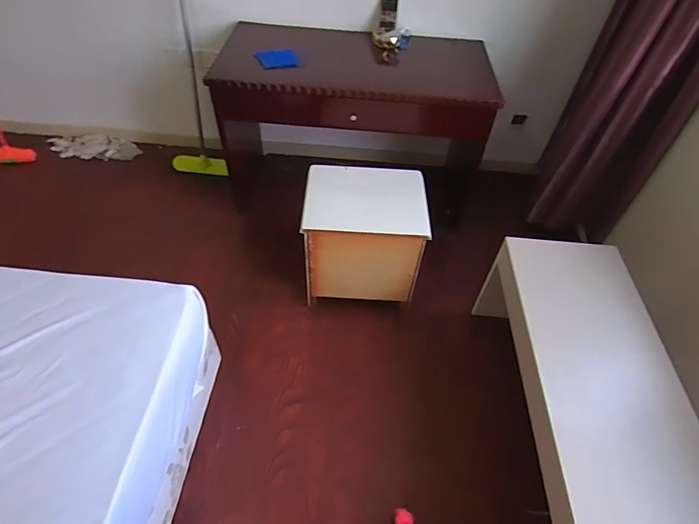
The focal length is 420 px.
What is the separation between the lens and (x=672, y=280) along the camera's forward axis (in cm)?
158.9

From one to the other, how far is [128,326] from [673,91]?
2114mm

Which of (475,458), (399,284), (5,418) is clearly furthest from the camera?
(399,284)

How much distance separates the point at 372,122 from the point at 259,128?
3.044ft

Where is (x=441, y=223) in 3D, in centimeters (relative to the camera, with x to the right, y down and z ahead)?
(51.1, -21.0, 232.3)

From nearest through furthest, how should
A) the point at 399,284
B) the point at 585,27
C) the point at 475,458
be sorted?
the point at 475,458, the point at 399,284, the point at 585,27

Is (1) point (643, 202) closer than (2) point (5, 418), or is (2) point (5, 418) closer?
(2) point (5, 418)

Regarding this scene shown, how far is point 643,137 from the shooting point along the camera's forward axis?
1.75 m

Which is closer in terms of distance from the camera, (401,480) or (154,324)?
(154,324)

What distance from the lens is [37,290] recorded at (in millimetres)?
1334

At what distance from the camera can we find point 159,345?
1.22m

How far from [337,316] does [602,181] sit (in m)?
1.38

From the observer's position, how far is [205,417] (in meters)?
1.55

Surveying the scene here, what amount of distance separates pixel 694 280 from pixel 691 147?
1.519 feet

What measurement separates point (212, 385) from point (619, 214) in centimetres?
195.2

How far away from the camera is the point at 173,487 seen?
130.2cm

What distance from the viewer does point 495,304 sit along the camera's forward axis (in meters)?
1.68

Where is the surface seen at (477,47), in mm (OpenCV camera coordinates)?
(624, -1046, 2051)

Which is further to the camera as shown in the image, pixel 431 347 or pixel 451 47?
pixel 451 47

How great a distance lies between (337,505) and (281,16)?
7.443ft

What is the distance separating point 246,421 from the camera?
1.53 metres

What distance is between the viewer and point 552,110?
2319 mm

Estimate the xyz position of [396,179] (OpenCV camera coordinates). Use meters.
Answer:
(0.184, -0.326, 1.659)
